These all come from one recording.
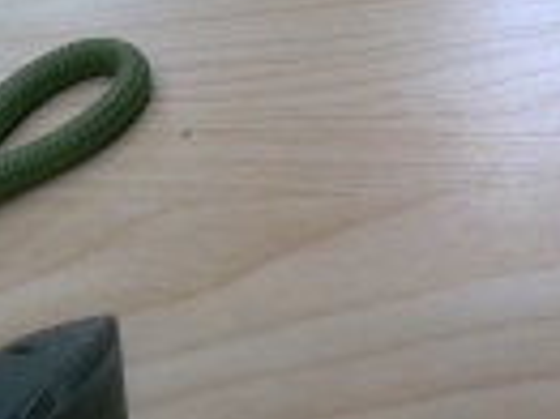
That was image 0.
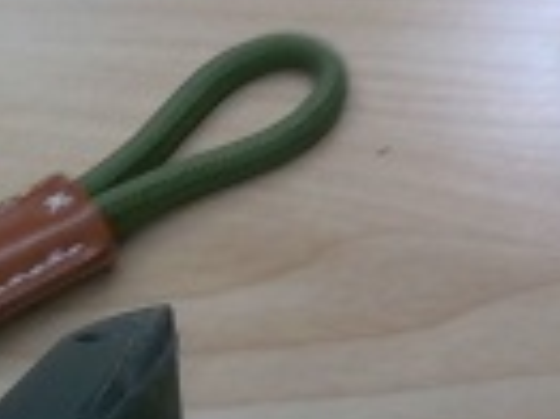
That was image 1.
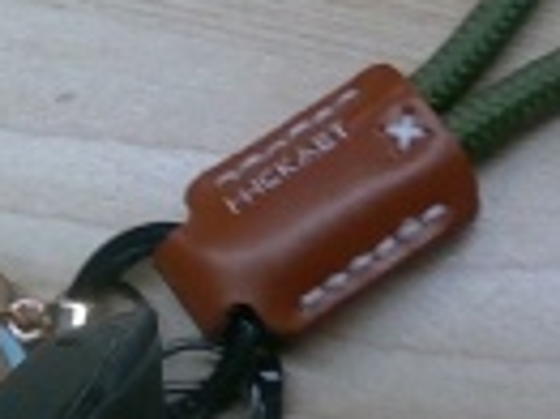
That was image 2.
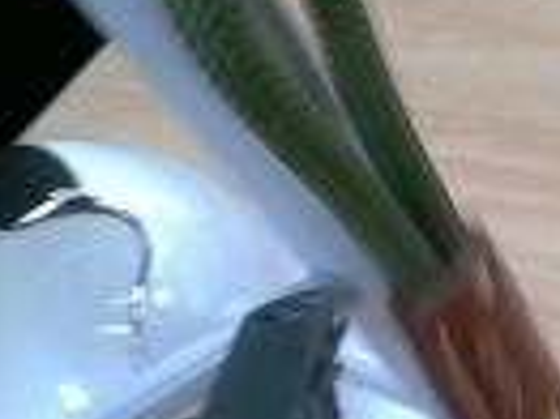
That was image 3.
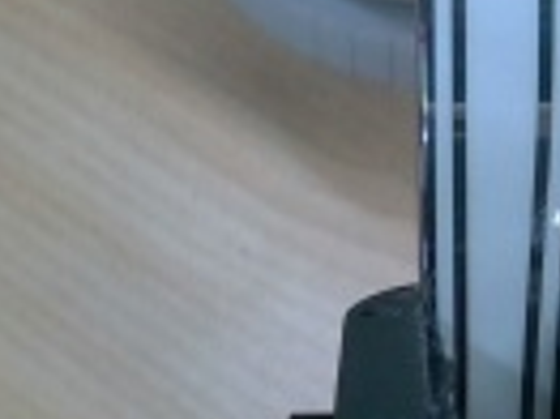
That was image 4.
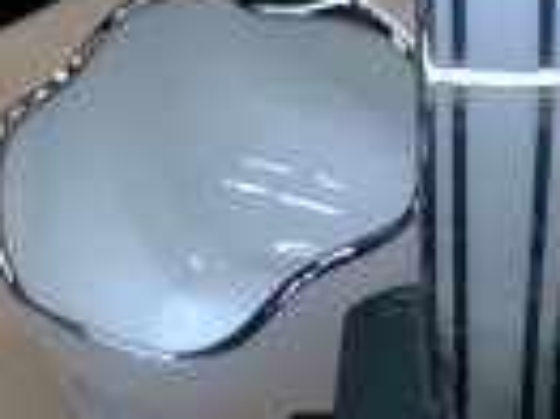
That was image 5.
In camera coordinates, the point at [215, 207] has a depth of 307 millimeters.
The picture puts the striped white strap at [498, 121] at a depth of 88 millimeters.
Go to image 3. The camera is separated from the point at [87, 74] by 566 millimeters.
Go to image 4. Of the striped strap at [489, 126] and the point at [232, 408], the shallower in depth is the striped strap at [489, 126].
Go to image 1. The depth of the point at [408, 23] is 222 millimeters.
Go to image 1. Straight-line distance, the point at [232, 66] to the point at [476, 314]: 79 millimeters.
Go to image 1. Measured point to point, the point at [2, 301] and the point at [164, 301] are 27 millimeters apart.
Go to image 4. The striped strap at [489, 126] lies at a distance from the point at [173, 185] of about 142 millimeters.
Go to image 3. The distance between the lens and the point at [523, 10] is 392 millimeters.
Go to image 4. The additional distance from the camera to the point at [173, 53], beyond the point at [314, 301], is 47 millimeters.
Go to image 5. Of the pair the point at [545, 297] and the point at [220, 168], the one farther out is the point at [220, 168].
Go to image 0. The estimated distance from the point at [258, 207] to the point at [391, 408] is 54 millimeters.
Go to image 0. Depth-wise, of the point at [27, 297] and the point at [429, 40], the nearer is the point at [27, 297].
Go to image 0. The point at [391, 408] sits 139 millimeters from the camera.
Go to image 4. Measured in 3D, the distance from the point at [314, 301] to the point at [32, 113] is 89 millimeters.
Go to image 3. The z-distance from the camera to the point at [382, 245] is 111 millimeters.
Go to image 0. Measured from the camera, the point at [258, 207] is 178 millimeters away.
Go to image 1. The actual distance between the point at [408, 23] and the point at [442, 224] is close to 63 millimeters.
